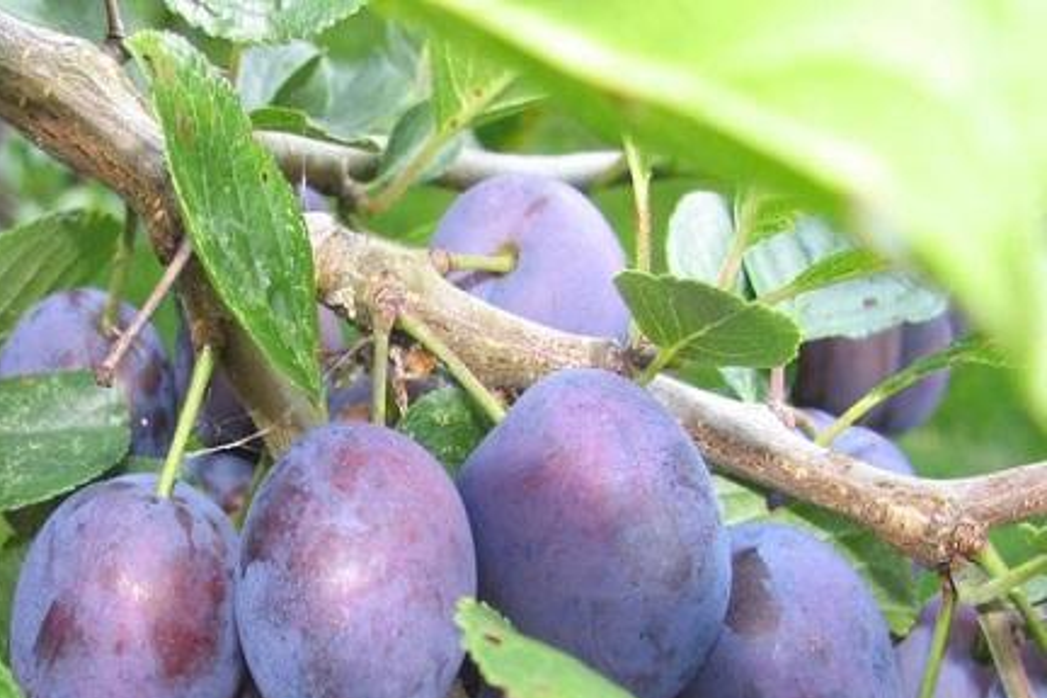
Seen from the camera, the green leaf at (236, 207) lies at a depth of 29.2 cm.
